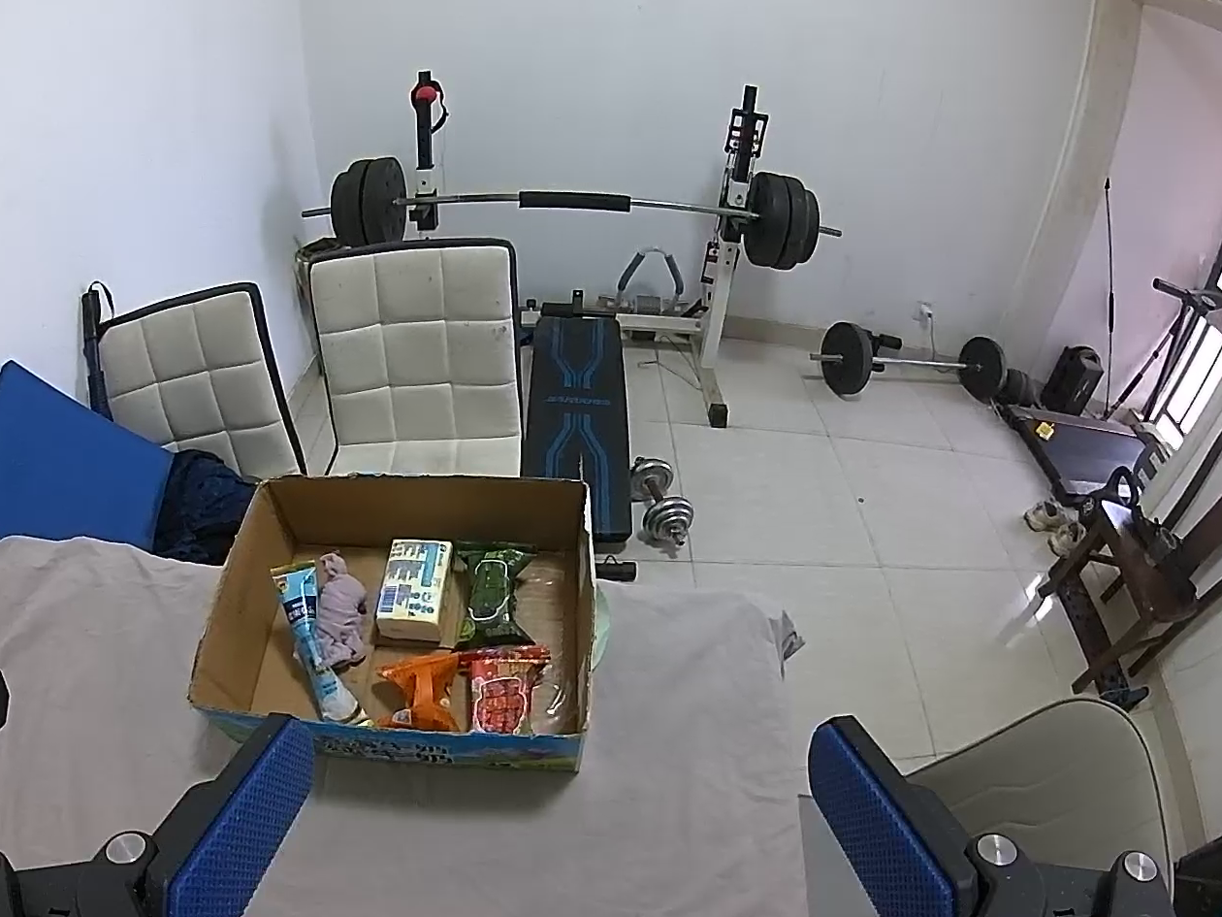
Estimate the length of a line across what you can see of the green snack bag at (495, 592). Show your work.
Physical size ≈ 9.6 cm
Opposite edges: (495, 543), (495, 644)
Apparent size = 644 − 543 = 101 px
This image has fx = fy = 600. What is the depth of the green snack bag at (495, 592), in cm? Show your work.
Distance from the camera = focal length × physical size ÷ apparent size = 600 × 9.6 ÷ 101 = 57.0 cm
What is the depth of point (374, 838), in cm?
42.8
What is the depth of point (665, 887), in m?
0.417
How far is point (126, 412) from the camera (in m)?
0.925
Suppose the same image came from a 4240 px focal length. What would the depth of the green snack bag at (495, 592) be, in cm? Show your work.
Distance from the camera = focal length × physical size ÷ apparent size = 4240 × 9.6 ÷ 101 = 403.0 cm
